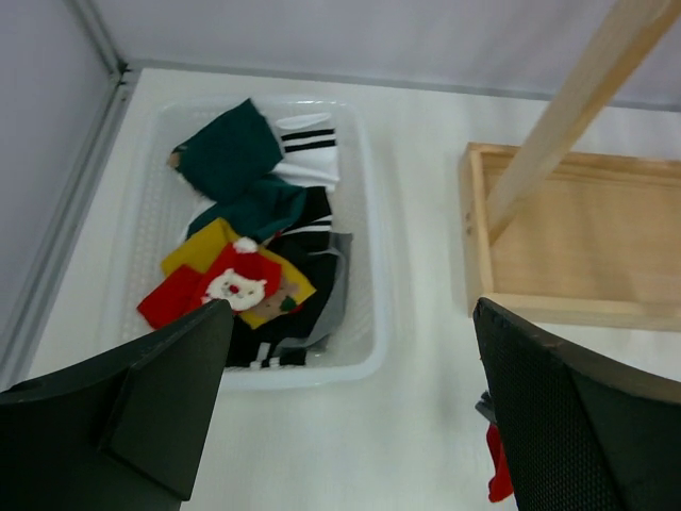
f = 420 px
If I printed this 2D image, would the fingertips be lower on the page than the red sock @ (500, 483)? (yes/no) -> No
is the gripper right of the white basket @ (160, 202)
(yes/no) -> Yes
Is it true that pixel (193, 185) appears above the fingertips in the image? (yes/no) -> Yes
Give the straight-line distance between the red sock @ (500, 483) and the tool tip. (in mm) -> About 212 mm
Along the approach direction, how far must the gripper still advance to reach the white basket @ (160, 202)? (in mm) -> About 274 mm
